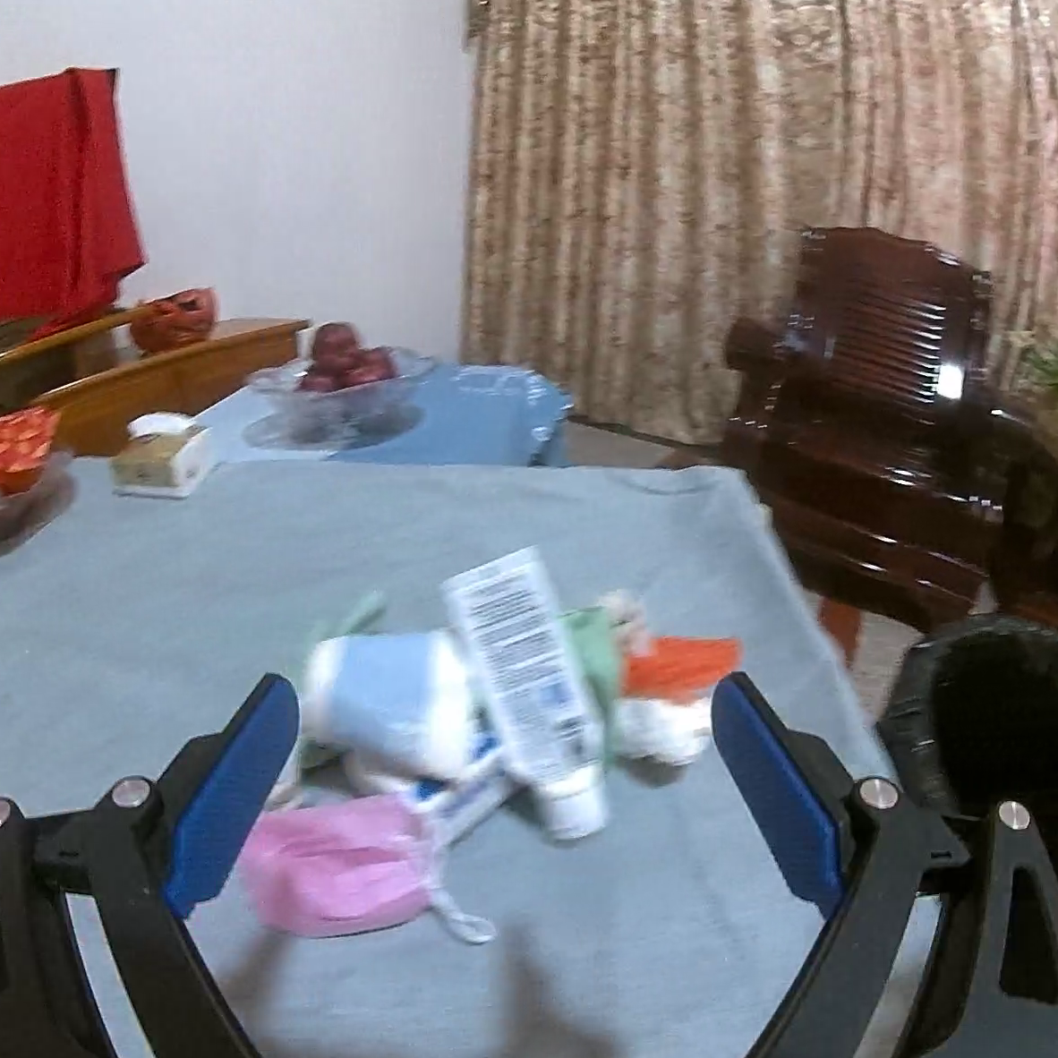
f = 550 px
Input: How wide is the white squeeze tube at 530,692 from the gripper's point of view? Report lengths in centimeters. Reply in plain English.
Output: The white squeeze tube at 530,692 is approximately 4.7cm in width.
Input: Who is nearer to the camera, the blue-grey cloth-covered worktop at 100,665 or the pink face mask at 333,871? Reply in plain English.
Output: Comparing the blue-grey cloth-covered worktop at 100,665 and the pink face mask at 333,871, the smaller distance from the camera belongs to the pink face mask.
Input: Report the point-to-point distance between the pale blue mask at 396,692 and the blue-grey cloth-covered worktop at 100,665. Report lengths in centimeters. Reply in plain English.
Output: The distance separating the pale blue mask at 396,692 and the blue-grey cloth-covered worktop at 100,665 is roughly 26.3cm.
